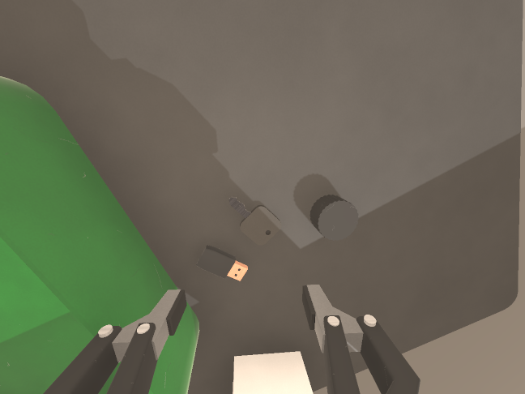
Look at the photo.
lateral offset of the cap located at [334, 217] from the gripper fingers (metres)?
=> right by 0.060 metres
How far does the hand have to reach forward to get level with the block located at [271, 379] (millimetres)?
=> 29 millimetres
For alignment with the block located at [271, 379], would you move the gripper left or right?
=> right
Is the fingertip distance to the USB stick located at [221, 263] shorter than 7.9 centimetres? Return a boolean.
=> true
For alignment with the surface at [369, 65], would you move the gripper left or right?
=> right
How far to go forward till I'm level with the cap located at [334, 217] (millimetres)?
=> 41 millimetres
